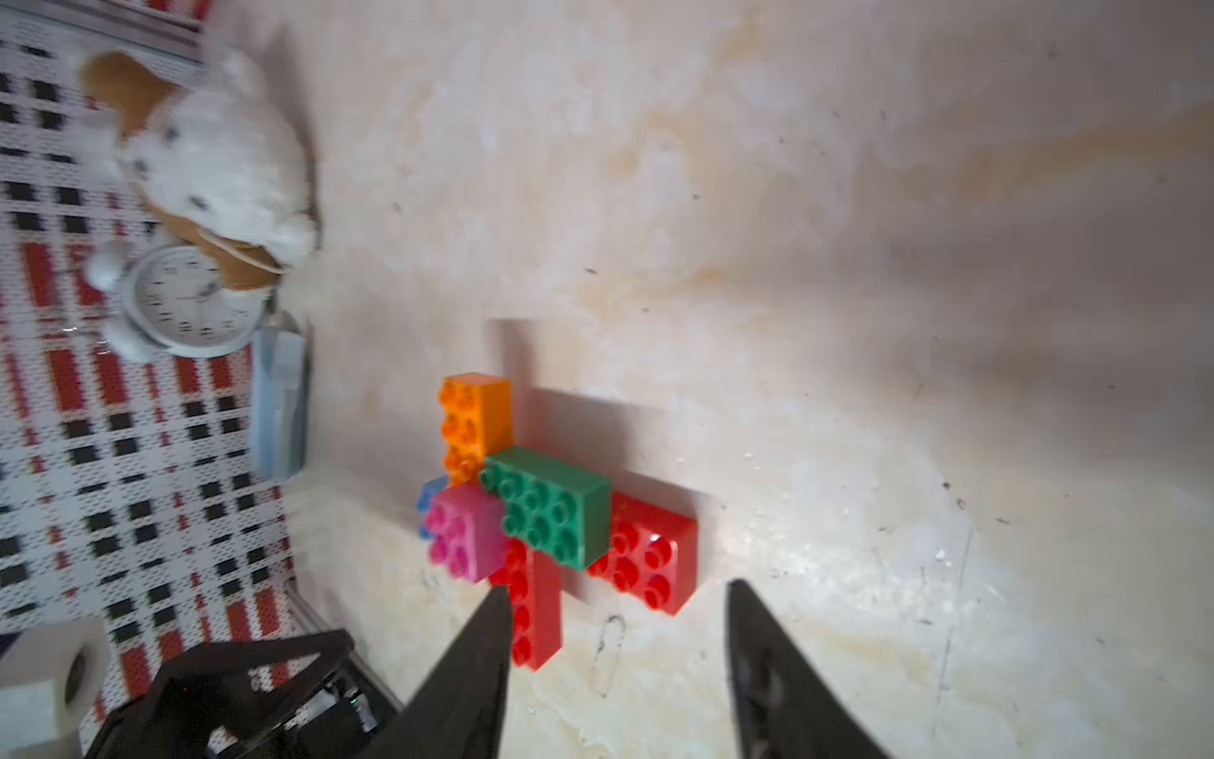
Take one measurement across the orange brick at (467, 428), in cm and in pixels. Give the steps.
Physical span ≈ 3.6 cm
Opposite edges: (442, 431), (511, 425)
Apparent span = √((511 − 442)² + (431 − 425)²) = 69 px
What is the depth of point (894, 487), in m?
0.135
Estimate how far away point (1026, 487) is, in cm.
11.5
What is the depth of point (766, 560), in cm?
16.4
